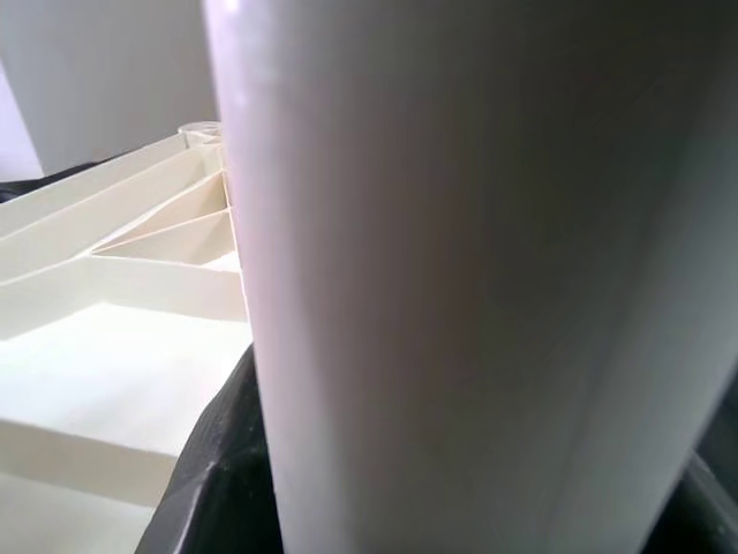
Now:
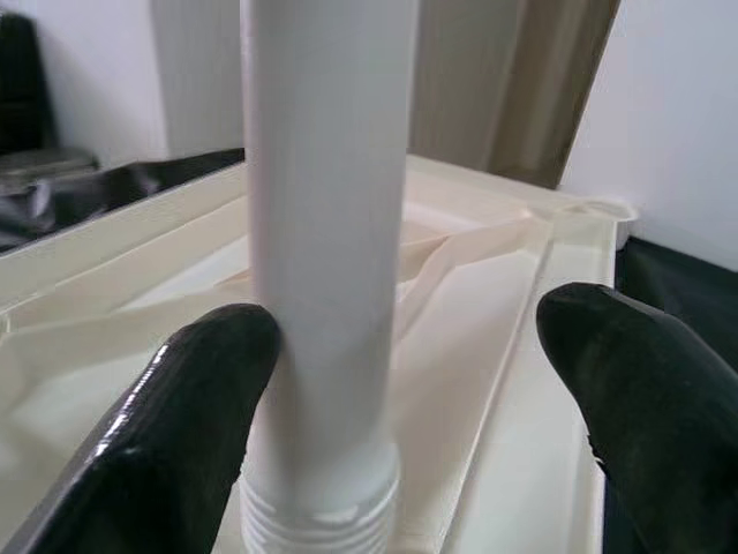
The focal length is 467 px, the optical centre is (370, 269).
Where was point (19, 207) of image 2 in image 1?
out of view
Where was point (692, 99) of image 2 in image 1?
out of view
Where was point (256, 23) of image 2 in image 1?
moved
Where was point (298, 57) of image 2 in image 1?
out of view
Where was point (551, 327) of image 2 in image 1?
on the gripper
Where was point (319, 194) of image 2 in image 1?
out of view
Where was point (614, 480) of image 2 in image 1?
on the gripper
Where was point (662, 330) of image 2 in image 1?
on the gripper
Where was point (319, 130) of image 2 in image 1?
out of view
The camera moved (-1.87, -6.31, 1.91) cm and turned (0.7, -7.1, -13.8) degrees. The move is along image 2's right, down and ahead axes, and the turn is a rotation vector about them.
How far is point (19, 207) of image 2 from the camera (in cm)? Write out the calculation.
Match in image 1: out of view, so can't triangulate
Depth by eye: about 38.3 cm
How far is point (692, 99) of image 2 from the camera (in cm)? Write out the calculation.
Match in image 1: out of view, so can't triangulate
Depth by eye: about 40.3 cm
